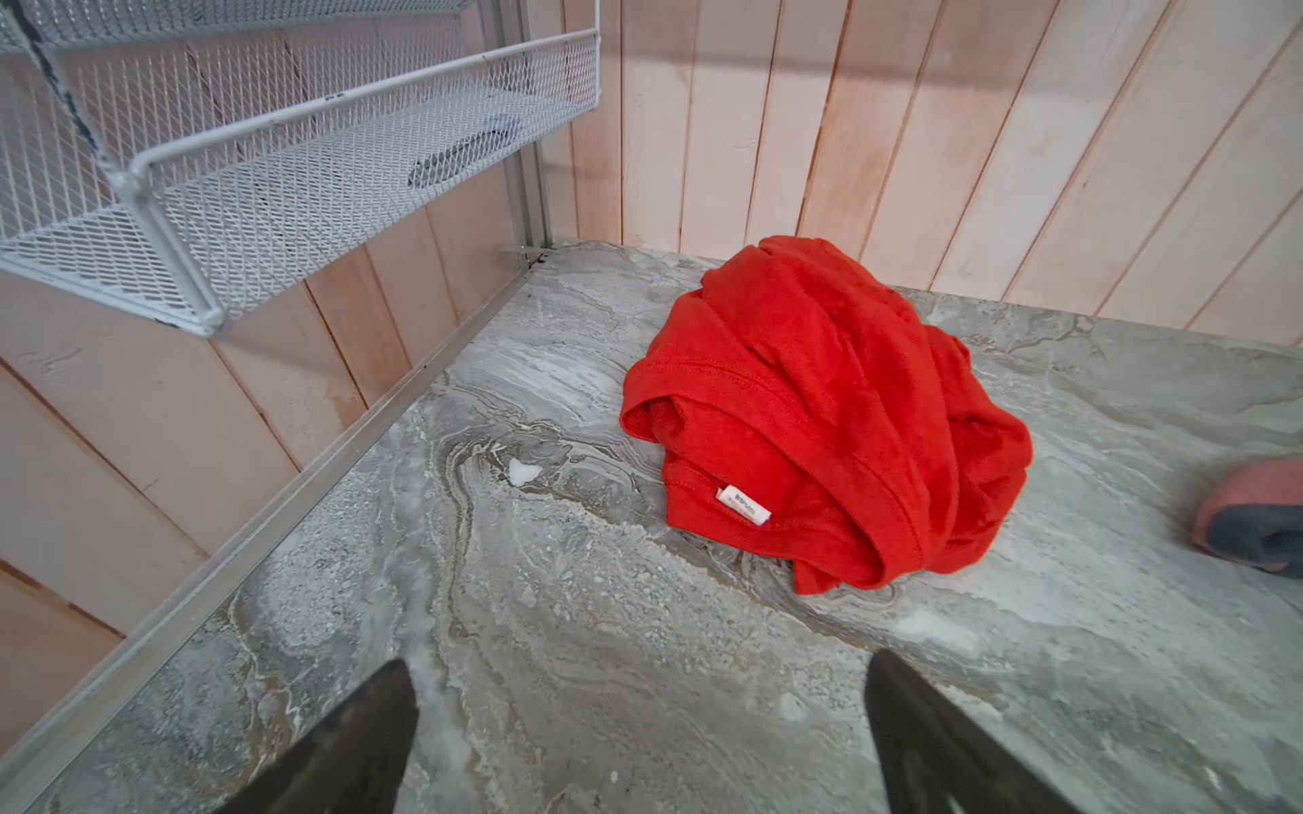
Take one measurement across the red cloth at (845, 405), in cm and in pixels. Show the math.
Real size ≈ 15.2 cm
Edges: (742, 549), (914, 311)
Size in the image = √((914 − 742)² + (549 − 311)²) = 294 px
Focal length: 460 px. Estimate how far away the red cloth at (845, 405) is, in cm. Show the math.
Depth = focal length × real size ÷ size in the image = 460 × 15.2 ÷ 294 = 23.8 cm
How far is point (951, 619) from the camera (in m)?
0.216
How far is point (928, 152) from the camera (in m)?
0.390
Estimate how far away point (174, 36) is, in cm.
20.5
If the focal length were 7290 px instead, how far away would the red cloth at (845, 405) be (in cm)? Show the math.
Depth = focal length × real size ÷ size in the image = 7290 × 15.2 ÷ 294 = 376.9 cm
